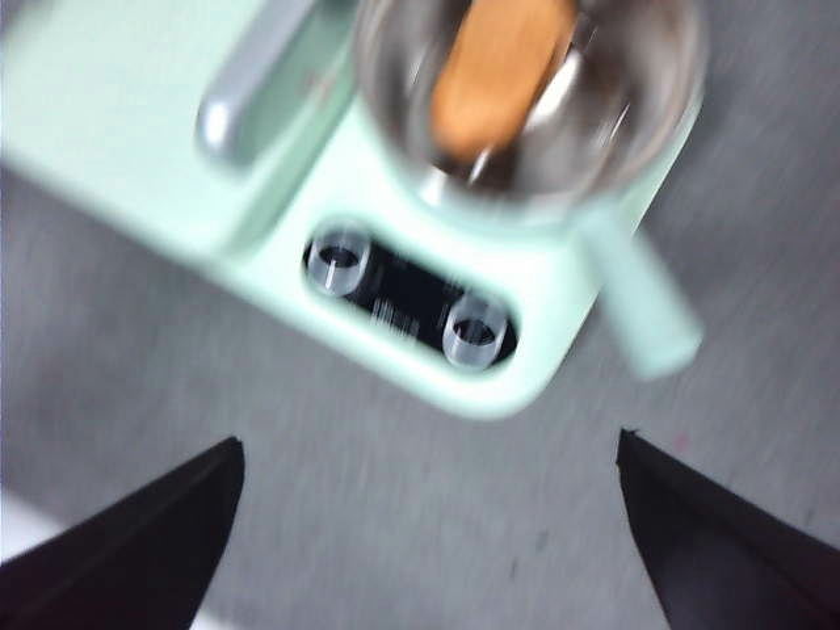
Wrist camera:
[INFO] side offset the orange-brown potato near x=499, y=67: 3.1 centimetres to the right.
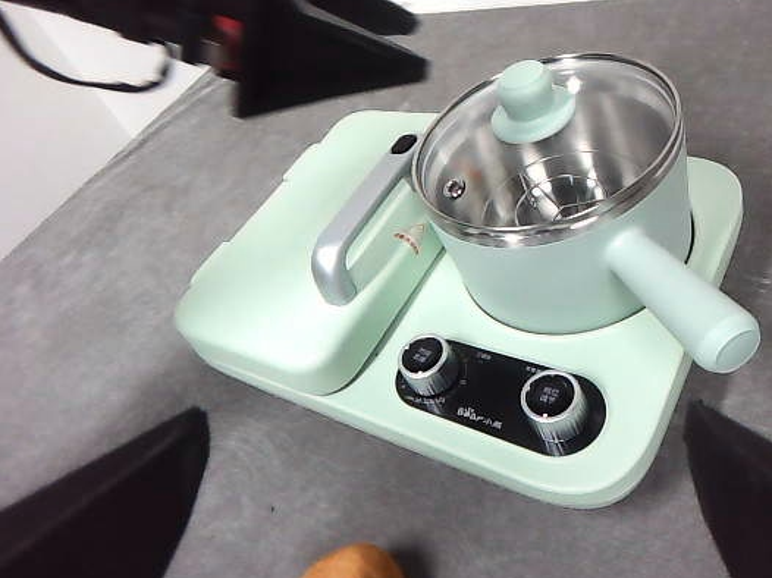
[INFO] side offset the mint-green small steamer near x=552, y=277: 5.7 centimetres to the right.
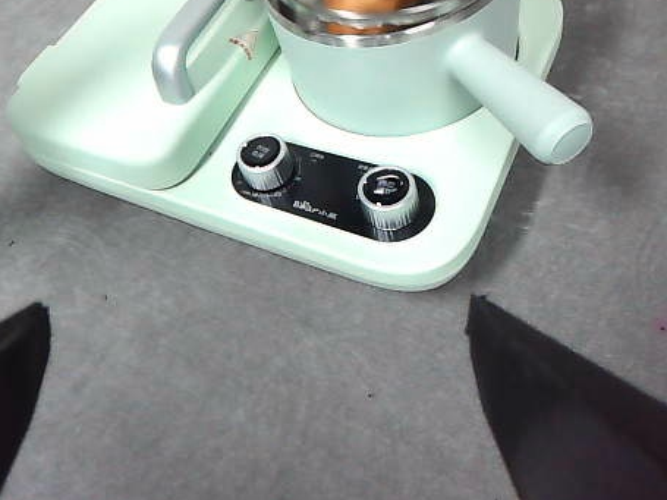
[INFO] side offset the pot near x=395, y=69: 7.8 centimetres to the right.
